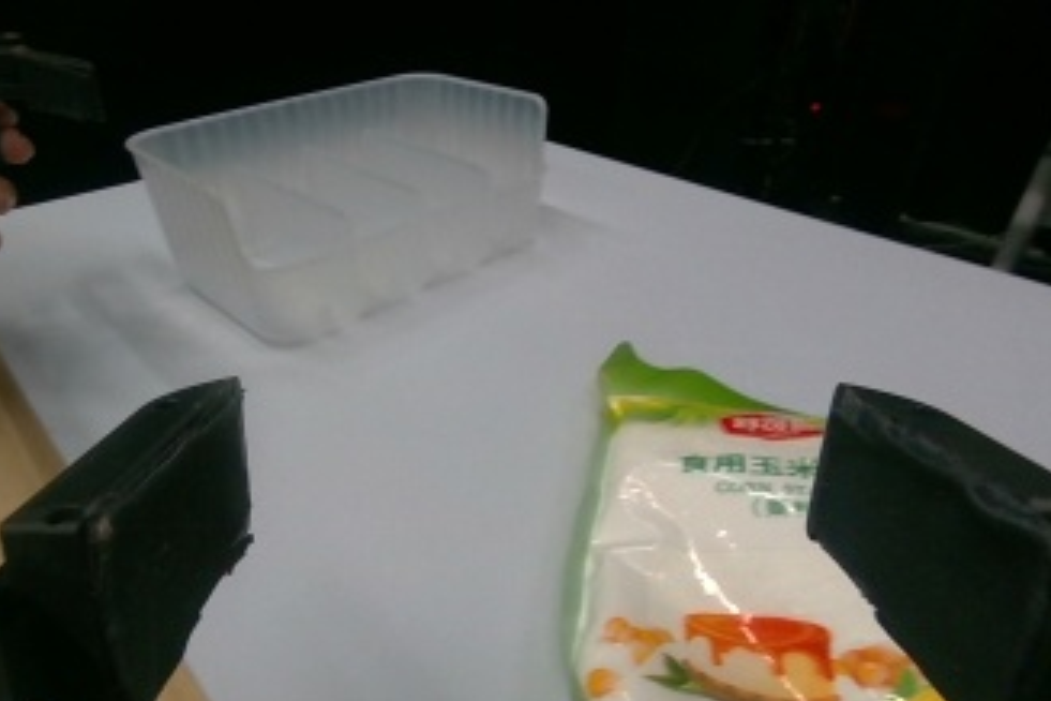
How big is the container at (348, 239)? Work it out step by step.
Physical size ≈ 23.9 cm
Opposite edges: (172, 247), (542, 164)
Size in pixels = sqrt((542 - 172)^2 + (247 - 164)^2) = 379 px
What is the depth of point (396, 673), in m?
0.224
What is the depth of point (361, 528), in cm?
27.5
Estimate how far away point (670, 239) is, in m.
0.492
